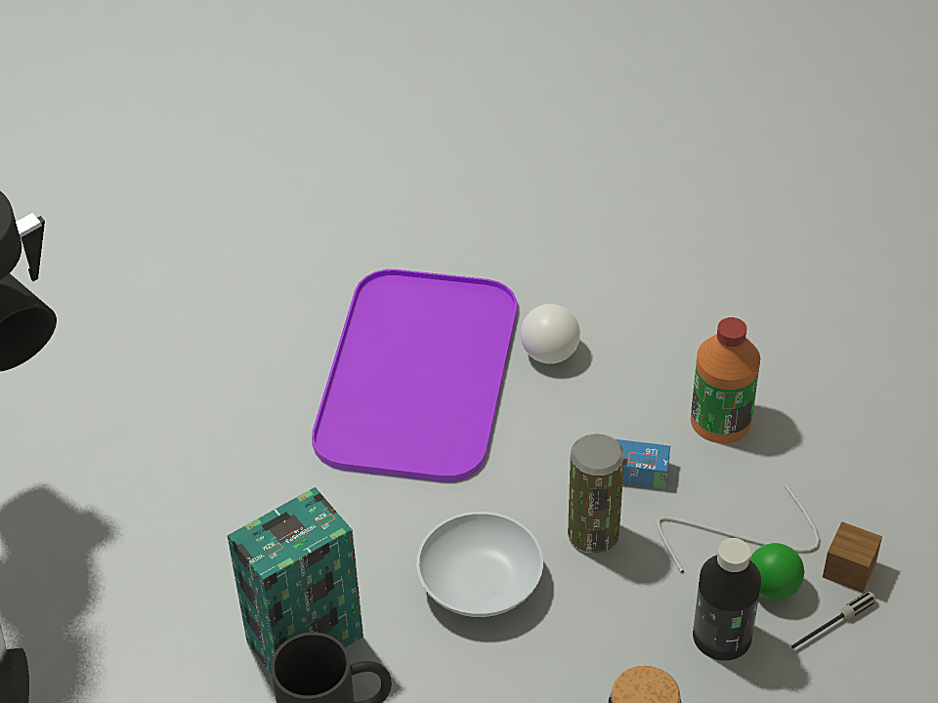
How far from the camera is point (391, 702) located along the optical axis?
1782 mm

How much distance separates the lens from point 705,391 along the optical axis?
195.1cm

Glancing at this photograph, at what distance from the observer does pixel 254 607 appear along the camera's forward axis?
1.743 m

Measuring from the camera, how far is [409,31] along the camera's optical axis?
8.222ft

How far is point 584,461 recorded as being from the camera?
1810 millimetres

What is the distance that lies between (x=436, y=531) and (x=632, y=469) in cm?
22.1

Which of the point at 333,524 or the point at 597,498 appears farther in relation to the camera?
the point at 597,498

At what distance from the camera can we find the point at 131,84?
2.439 m

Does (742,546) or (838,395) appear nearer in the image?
(742,546)

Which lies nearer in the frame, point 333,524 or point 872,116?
point 333,524

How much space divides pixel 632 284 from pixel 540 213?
0.163m

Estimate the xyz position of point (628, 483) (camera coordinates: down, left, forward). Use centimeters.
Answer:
(14.0, -16.9, 196.0)

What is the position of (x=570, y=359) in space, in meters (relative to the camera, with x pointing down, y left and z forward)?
(0.009, -0.114, 2.086)

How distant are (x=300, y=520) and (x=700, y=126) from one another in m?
0.902

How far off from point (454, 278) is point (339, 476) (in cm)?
31.5

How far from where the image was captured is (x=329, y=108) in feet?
7.864

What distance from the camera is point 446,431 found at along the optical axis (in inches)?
79.25
